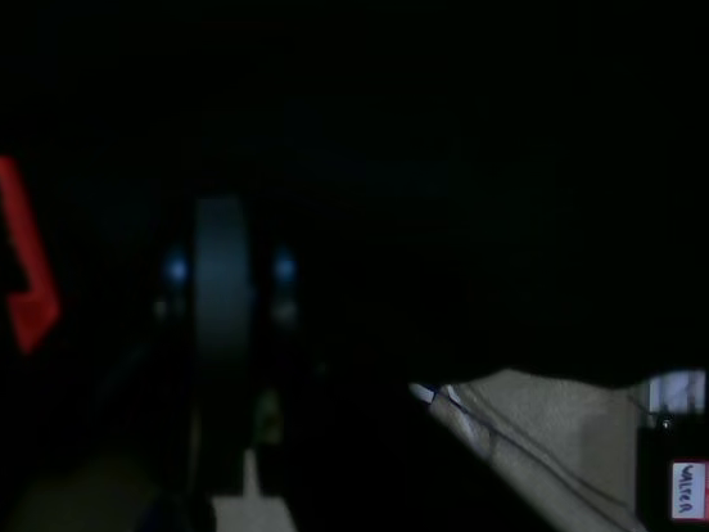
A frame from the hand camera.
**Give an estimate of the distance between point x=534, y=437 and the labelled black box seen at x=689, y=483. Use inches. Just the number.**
6.9

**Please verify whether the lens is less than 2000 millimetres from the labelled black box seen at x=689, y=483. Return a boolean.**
true

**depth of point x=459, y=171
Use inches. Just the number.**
6.5

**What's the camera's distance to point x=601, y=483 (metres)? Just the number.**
0.995

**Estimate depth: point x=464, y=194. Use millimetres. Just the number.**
166

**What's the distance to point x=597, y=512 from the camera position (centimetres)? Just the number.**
98.7

